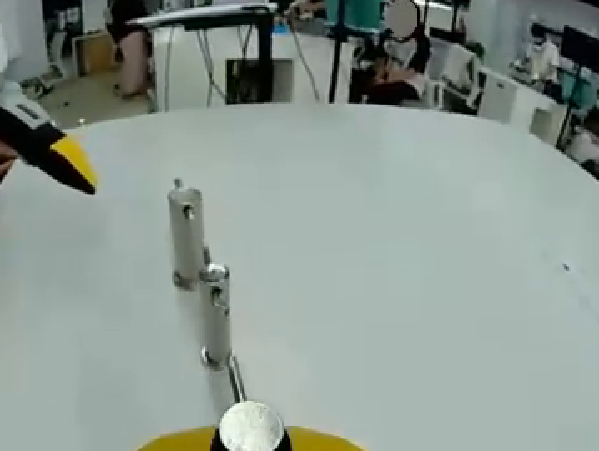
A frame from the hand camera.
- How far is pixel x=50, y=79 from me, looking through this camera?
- 351.8 cm.
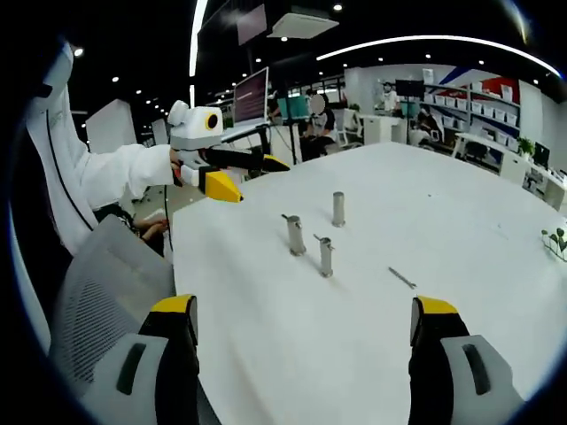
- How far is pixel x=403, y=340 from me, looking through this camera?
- 15.1 cm.
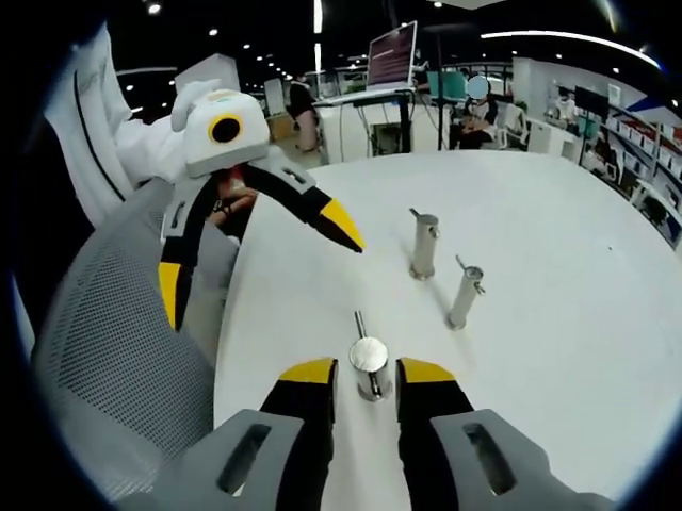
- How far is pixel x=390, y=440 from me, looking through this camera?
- 11.5 cm.
